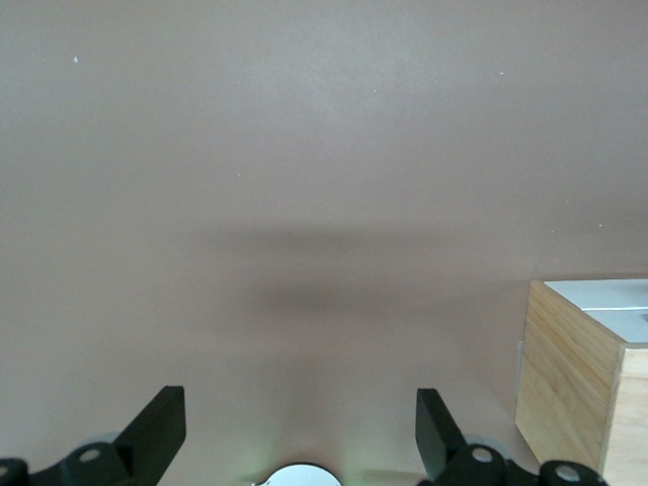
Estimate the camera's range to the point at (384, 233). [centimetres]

57.0 cm

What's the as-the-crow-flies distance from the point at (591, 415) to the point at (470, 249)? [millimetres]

247 mm

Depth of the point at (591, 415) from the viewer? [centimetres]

44.8 cm

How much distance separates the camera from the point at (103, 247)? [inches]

23.0 in

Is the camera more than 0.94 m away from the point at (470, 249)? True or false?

false

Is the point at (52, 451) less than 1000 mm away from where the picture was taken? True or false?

true

